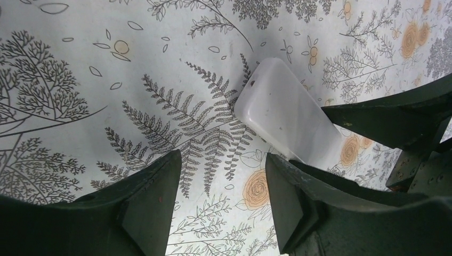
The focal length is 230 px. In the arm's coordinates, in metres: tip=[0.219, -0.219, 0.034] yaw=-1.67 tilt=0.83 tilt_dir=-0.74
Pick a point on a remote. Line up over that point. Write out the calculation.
Remote: at (285, 114)
Going straight down, the gripper lands at: (205, 148)
Gap right in the picture ≈ 0.062 m
Gap up in the picture ≈ 0.023 m
Picture right, in the arm's axes = (cos(yaw), sin(yaw)) = (cos(-1.67), sin(-1.67)) = (-0.099, -0.995)
Picture up, in the arm's axes = (-sin(yaw), cos(yaw)) = (0.995, -0.099)
Move = gap right × picture right + gap up × picture up = 0.062 × (-0.099, -0.995) + 0.023 × (0.995, -0.099) = (0.017, -0.064) m
New position = tip + move = (0.219, -0.219) + (0.017, -0.064) = (0.236, -0.283) m
Length of the move = √(0.017² + (-0.064)²) = 0.066 m
Lined up before moving (within 0.02 m)? 0.066 ≥ 0.02, so no
